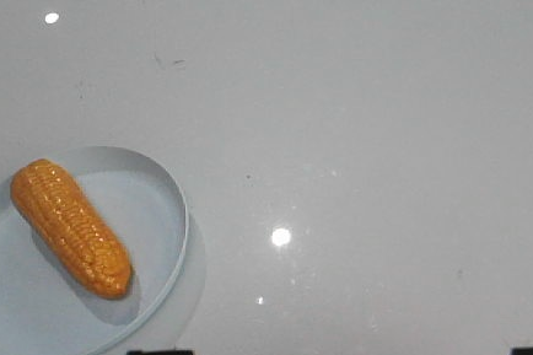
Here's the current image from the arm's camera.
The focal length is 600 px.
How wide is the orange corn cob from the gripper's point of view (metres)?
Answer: 0.039 metres, roughly.
